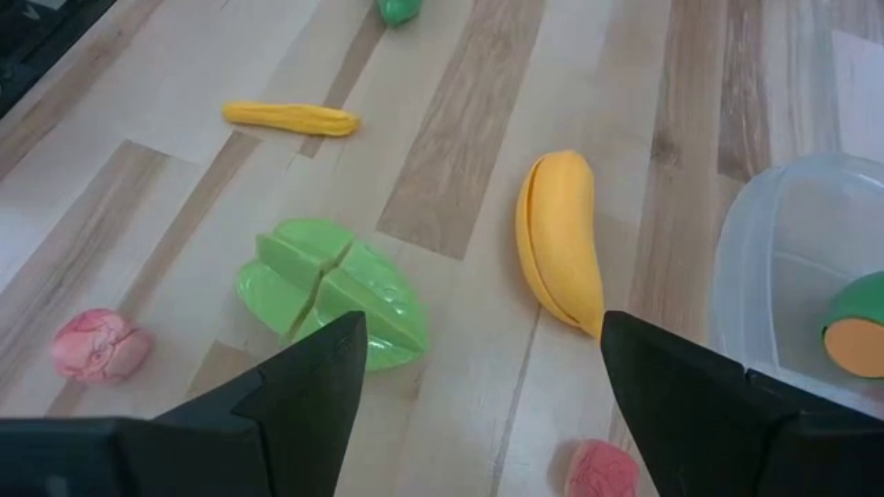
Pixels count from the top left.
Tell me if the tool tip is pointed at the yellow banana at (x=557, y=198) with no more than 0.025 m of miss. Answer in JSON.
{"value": false}
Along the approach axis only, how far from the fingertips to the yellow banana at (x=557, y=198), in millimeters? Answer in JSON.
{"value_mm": 111}
